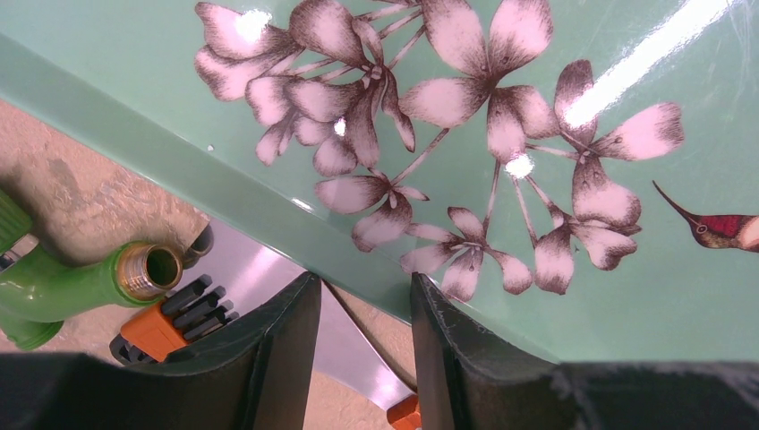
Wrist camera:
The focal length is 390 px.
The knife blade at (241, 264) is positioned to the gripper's left.
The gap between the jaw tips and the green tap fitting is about 130 millimetres.
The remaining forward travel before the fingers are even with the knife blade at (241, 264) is 16 millimetres.
